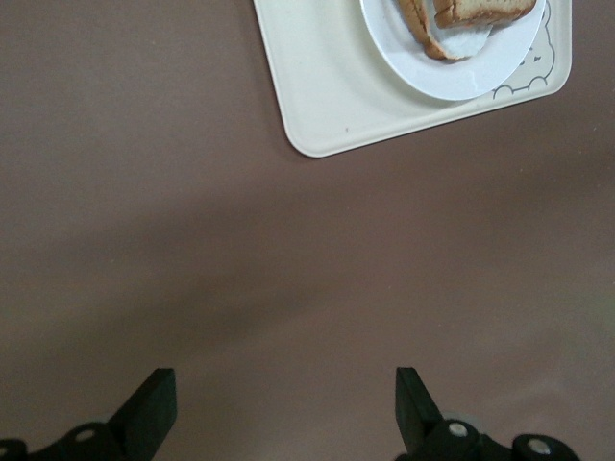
Q: Approach-axis distance from fingertips to the plate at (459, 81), please.
A) 0.10 m
B) 0.16 m
C) 0.27 m
A: C
Q: Report the horizontal and vertical correction that brings the gripper in line with the plate.
A) 0.18 m to the left and 0.21 m down
B) 0.18 m to the left and 0.21 m up
C) 0.18 m to the right and 0.21 m down
D) 0.18 m to the right and 0.21 m up
A: D
